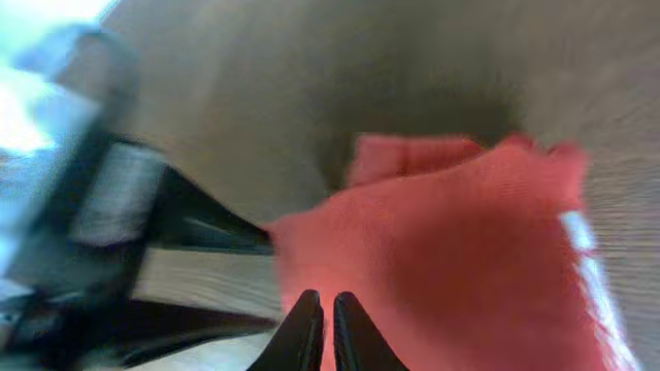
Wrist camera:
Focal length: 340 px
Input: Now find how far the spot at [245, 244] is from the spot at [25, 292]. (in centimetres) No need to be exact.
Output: 10 cm.
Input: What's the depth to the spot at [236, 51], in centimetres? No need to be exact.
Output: 29 cm.
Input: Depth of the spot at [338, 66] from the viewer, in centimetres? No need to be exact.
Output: 22 cm.
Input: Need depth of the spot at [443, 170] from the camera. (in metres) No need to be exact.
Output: 0.16 m.
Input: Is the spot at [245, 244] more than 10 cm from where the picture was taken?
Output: Yes.
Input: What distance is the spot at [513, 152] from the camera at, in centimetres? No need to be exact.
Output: 15 cm.
